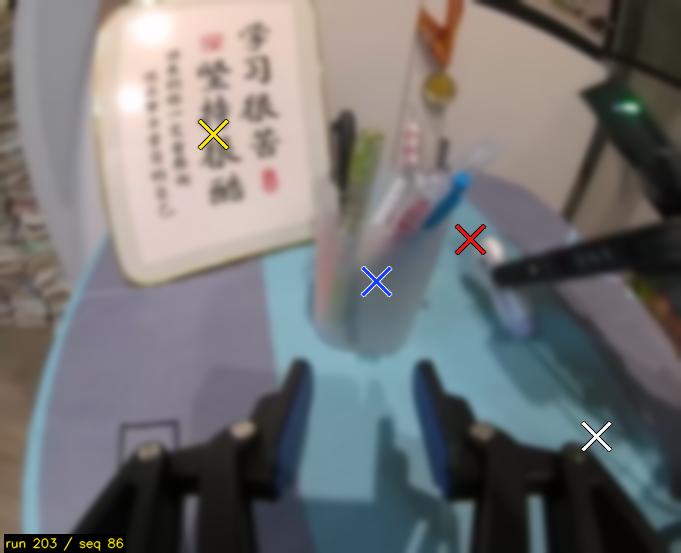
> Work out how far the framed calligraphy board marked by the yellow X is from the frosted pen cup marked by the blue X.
173 mm
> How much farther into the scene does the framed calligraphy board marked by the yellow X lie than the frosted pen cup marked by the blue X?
62 mm
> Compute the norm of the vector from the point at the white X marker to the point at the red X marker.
224 mm
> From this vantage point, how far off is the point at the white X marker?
146 mm
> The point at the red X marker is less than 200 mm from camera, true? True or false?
False
